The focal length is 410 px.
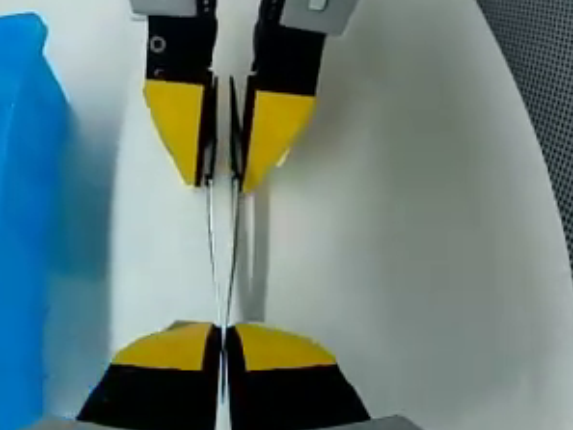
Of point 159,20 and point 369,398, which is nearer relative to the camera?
point 159,20

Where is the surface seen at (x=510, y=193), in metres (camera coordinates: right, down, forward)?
(0.112, -0.006, 0.182)

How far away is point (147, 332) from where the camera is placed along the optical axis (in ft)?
0.471

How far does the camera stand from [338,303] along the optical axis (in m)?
0.157

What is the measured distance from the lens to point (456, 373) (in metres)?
0.152

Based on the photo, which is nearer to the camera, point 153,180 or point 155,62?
point 155,62

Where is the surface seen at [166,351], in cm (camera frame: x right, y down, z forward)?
(-2.8, 3.5, 9.4)

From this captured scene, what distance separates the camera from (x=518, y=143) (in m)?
0.193

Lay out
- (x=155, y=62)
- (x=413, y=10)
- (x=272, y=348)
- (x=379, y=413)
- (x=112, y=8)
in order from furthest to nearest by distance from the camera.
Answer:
(x=413, y=10) > (x=112, y=8) > (x=379, y=413) > (x=155, y=62) > (x=272, y=348)

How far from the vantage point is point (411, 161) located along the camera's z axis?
18.1 cm

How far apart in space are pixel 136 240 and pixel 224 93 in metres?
0.079

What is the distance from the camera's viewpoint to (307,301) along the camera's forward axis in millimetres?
156

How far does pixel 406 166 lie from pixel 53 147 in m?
0.155

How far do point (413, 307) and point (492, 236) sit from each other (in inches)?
2.08

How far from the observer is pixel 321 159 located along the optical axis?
0.176 meters

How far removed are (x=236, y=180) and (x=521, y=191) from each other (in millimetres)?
143

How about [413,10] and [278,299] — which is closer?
[278,299]

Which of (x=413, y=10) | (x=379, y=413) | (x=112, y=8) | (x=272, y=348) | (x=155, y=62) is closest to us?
(x=272, y=348)

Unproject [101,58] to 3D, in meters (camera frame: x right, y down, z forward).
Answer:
(-0.093, -0.078, 0.180)

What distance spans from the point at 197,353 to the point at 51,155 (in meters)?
0.109

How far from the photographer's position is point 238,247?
6.28 inches

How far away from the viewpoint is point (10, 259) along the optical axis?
0.371 ft

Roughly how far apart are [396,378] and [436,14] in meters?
0.203
